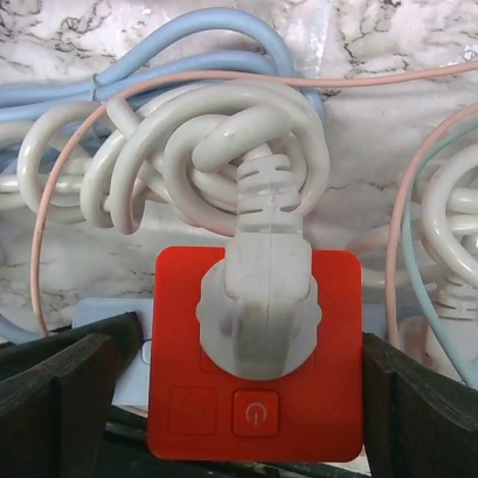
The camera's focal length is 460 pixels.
**Question:** Relative to the gripper, how far over to the left or right is the red cube socket near x=208, y=414 (cm)? Leave out the unit. Count left as positive.
**Answer:** 0.6

